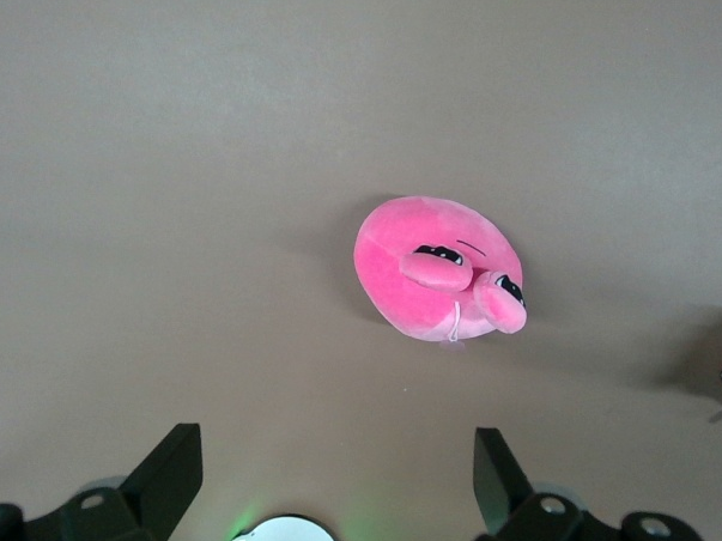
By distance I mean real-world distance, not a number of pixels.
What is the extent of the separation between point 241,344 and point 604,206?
499mm

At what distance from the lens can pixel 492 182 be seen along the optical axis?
0.57 metres

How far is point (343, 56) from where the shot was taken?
1.802ft

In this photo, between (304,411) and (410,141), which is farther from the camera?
(304,411)

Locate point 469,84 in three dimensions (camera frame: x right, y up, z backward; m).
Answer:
(0.128, 0.218, -0.545)

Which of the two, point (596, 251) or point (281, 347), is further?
point (281, 347)

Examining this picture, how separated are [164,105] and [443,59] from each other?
342 millimetres

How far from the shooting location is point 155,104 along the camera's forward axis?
1.888 ft

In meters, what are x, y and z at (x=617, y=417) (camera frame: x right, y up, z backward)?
(0.347, -0.199, -0.614)

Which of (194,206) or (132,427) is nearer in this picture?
(194,206)

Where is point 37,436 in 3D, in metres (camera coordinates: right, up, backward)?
(-0.484, -0.249, -0.689)

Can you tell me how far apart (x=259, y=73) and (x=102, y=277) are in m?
0.34

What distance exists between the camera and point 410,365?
2.036ft

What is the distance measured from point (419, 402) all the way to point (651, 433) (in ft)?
1.04

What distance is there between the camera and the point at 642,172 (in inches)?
21.67

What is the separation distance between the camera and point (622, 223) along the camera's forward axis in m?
0.56

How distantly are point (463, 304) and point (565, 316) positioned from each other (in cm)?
21.9

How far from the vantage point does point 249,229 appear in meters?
0.60

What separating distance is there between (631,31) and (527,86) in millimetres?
125

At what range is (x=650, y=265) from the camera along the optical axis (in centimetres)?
57.2

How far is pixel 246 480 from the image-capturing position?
67.7 cm

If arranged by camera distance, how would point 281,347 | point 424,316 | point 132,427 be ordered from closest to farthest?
1. point 424,316
2. point 281,347
3. point 132,427

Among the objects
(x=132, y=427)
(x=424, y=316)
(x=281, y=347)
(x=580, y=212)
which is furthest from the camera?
(x=132, y=427)
